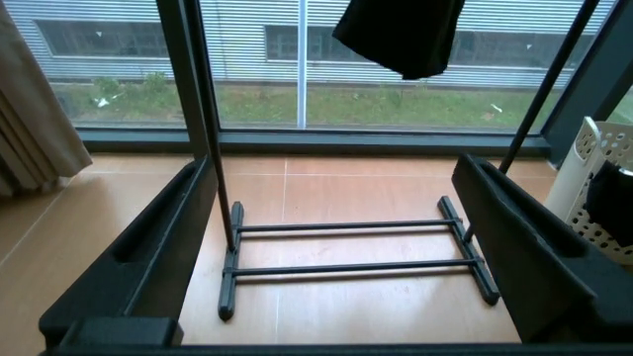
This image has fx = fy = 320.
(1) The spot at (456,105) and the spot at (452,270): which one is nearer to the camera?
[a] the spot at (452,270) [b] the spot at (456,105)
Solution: [a] the spot at (452,270)
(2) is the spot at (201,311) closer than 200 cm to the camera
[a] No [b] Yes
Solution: [b] Yes
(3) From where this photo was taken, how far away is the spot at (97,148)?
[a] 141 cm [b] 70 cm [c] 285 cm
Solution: [a] 141 cm
